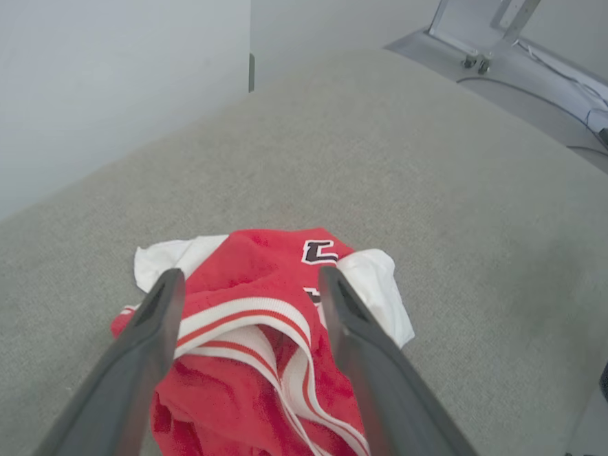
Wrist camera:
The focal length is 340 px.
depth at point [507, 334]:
329 mm.
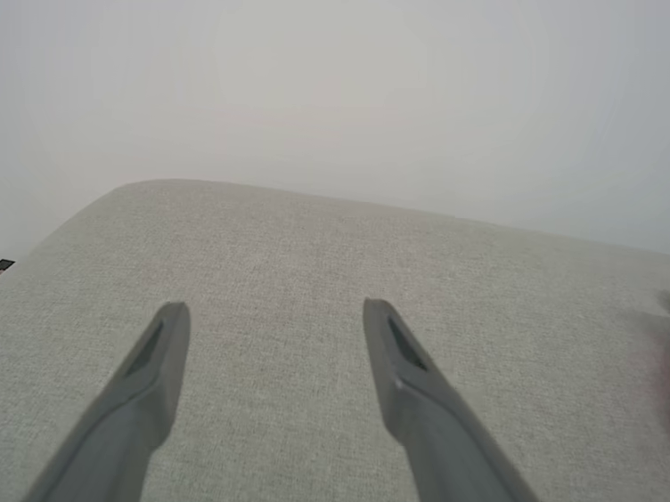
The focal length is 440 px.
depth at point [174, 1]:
521 mm.
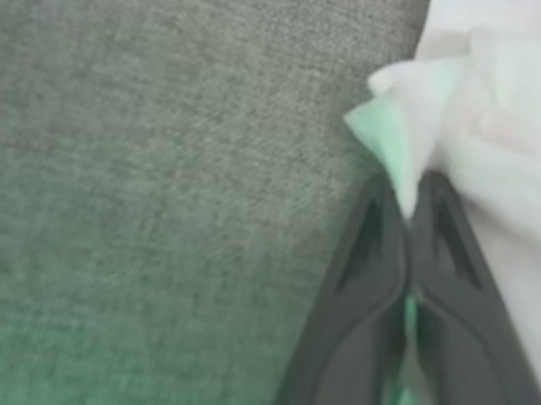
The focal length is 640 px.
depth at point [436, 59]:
95 mm.
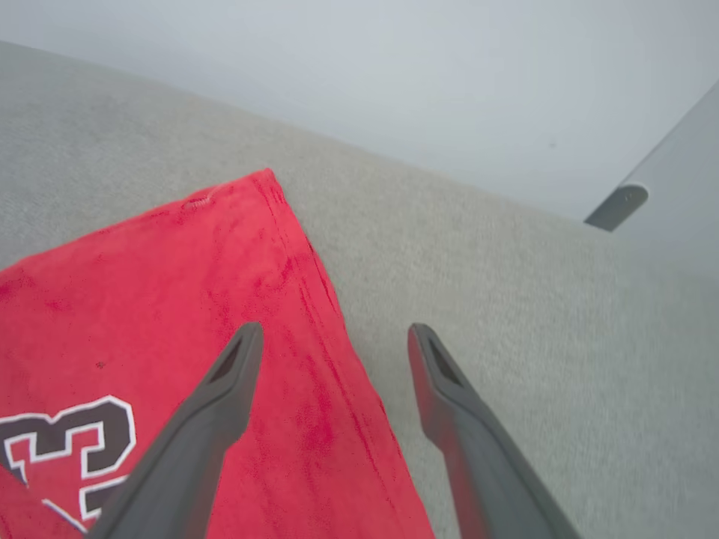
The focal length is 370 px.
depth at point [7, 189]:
281 mm.
